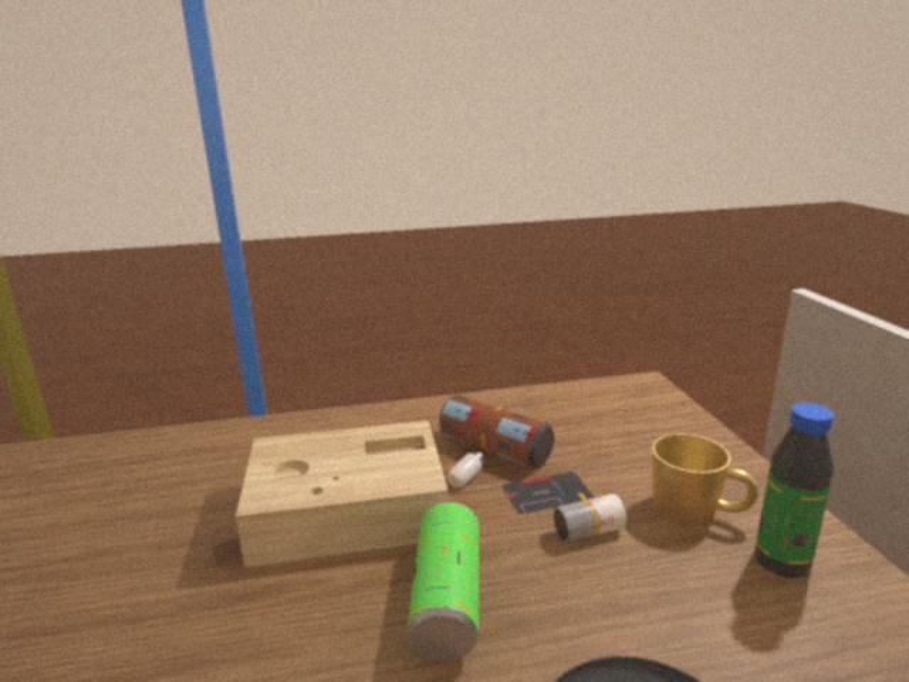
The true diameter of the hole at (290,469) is 1.4 inches.
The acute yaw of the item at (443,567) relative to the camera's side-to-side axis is 88°.
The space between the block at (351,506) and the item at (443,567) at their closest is 0.2 inches.
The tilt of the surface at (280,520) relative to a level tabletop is 90°.
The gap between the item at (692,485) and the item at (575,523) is 1.8 inches.
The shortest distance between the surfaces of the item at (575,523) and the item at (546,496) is 1.2 inches.
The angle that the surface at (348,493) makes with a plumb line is 90°.
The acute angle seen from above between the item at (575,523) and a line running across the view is 18°.
